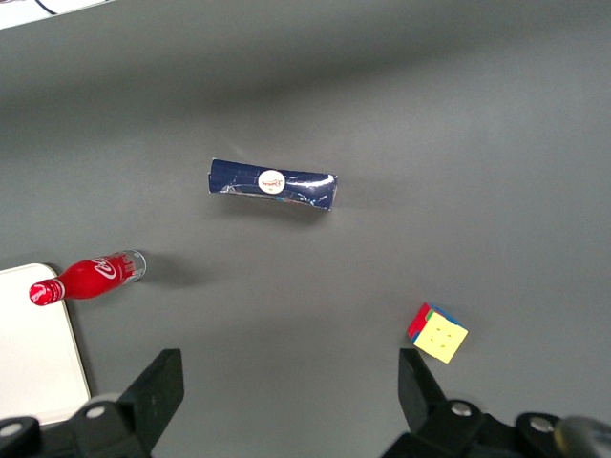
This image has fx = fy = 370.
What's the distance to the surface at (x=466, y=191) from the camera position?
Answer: 55.8 cm
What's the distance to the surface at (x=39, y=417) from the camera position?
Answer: 62.3 cm
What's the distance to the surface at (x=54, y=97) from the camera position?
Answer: 58.0 cm
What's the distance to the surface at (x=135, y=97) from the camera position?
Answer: 57.3 cm
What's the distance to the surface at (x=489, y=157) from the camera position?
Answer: 55.3 cm
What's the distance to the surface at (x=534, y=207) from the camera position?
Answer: 55.5 cm
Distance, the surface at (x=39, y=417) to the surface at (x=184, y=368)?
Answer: 27.2 cm
